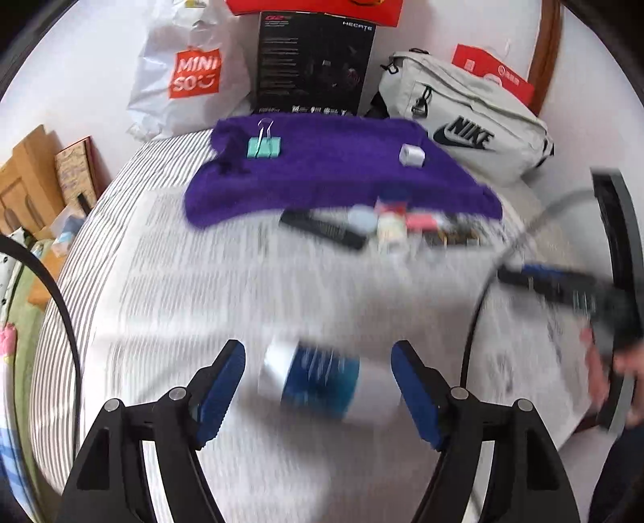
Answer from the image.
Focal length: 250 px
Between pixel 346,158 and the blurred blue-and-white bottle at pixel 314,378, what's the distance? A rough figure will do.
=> 302 mm
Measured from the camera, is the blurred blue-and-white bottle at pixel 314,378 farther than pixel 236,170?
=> Nope
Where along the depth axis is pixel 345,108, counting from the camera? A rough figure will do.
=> 416 mm
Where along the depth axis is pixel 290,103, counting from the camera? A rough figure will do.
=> 395 mm
